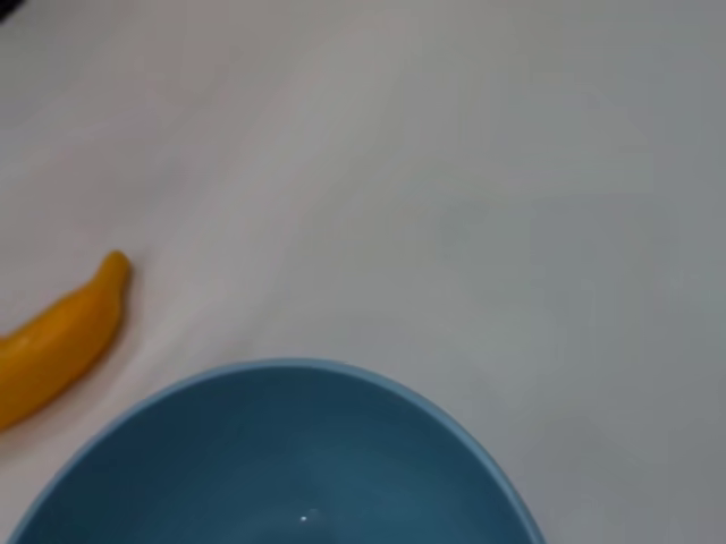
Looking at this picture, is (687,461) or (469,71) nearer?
(687,461)

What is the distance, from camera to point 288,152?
1.249 ft

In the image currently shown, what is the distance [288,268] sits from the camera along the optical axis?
12.78 inches

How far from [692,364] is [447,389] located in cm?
8.4

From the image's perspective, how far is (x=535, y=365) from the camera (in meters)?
0.251

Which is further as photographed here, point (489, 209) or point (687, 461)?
point (489, 209)

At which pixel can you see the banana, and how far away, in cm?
(57, 340), 30.8 cm

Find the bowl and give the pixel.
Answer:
(284,459)

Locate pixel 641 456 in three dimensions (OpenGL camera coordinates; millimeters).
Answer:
(85, -58, -219)

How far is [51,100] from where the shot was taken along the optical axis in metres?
0.520

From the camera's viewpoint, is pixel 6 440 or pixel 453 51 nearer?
pixel 6 440

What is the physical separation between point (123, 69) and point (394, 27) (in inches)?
8.47

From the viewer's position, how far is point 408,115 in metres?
0.366

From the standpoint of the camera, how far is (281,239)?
338 mm

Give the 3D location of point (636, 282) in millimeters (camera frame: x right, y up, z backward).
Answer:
(99, -3, -258)

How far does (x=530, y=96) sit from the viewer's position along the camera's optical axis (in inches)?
13.51

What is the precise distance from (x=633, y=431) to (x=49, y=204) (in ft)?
1.193

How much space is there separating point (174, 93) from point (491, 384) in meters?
0.320

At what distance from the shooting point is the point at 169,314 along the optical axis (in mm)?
333
